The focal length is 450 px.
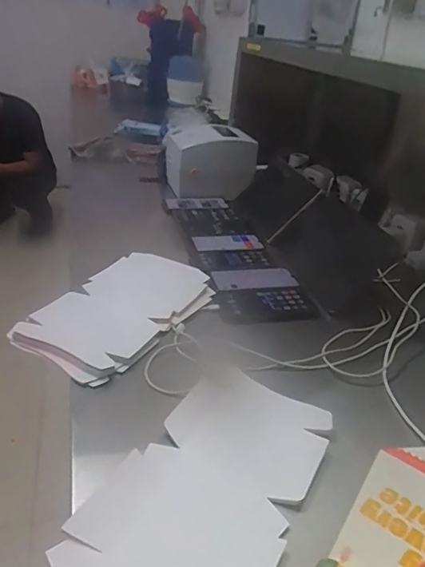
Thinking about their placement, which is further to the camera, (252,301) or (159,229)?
(159,229)

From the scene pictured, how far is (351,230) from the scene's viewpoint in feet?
3.840

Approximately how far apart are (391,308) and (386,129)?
880 millimetres

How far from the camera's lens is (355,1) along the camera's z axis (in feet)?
4.242

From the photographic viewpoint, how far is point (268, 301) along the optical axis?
80.4cm

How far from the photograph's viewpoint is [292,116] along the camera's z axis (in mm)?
1444

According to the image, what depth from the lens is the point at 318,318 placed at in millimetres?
780

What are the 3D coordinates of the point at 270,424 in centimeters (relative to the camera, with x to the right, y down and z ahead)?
(7.1, 17.2, 55.3)

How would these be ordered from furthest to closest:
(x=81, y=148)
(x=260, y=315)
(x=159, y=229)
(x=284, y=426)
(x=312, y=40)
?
1. (x=81, y=148)
2. (x=312, y=40)
3. (x=159, y=229)
4. (x=260, y=315)
5. (x=284, y=426)

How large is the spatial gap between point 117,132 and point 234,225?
1.101 m

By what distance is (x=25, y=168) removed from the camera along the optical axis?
2649 mm

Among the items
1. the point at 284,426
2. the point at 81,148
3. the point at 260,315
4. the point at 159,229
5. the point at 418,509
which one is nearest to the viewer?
the point at 418,509

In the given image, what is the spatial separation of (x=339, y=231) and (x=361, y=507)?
884 mm

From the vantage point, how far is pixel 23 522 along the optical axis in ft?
4.052

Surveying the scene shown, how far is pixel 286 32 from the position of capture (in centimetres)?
137.9

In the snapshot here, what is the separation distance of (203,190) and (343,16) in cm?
64.3

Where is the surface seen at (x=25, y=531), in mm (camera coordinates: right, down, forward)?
(-501, 664, 1211)

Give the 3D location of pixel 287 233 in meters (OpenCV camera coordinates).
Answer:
(0.213, -0.141, 1.275)

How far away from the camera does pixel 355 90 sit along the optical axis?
4.557 ft

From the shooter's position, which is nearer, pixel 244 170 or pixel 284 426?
pixel 284 426

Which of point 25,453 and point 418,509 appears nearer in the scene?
point 418,509

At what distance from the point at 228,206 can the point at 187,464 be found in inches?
32.60

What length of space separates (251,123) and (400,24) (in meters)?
0.490
